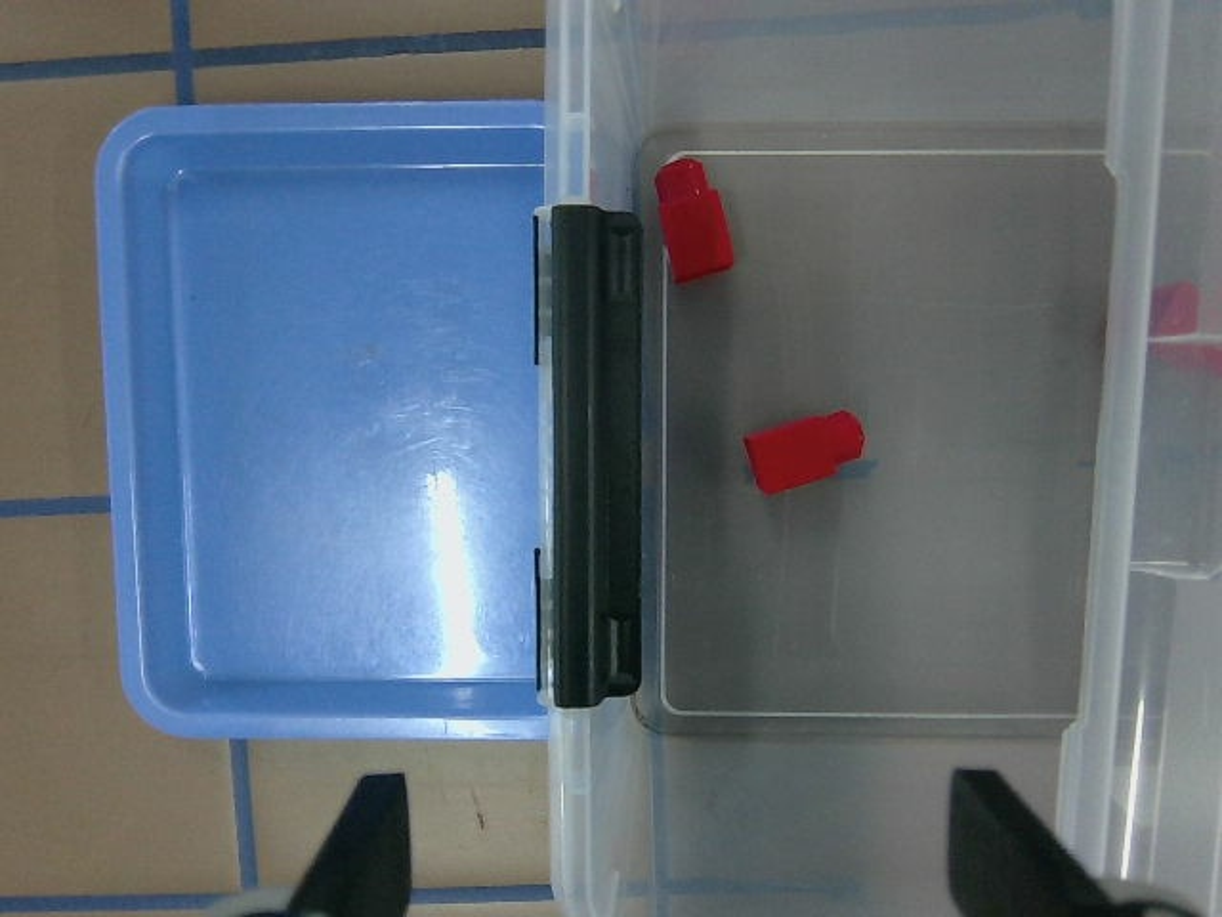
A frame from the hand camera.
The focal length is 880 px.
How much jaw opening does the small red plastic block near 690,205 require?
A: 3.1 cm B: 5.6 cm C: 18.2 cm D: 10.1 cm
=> A
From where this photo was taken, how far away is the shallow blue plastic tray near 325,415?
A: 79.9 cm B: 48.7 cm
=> B
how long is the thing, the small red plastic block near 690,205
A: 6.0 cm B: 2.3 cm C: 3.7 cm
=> A
